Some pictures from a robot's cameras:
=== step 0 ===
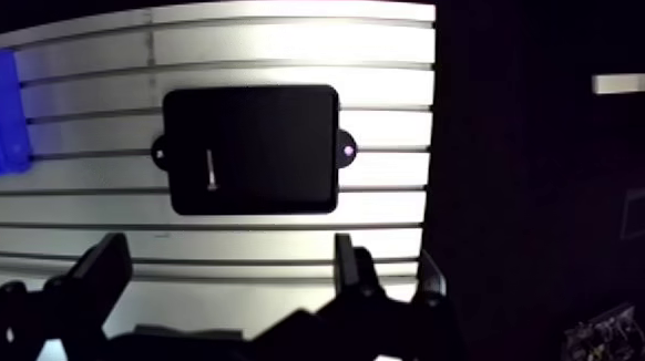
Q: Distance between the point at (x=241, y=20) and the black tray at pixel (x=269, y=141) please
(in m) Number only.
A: 0.144
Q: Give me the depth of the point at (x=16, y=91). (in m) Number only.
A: 0.433
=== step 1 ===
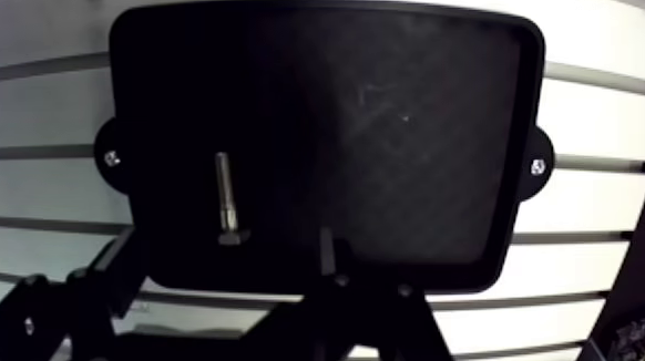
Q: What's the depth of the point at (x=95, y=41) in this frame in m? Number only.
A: 0.185
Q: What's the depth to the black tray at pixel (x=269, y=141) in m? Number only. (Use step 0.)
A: 0.486
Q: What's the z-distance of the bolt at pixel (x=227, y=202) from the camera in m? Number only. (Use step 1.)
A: 0.206
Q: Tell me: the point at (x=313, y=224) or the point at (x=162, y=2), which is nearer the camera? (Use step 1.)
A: point at (x=162, y=2)
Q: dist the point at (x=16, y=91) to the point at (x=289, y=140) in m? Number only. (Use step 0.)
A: 0.365
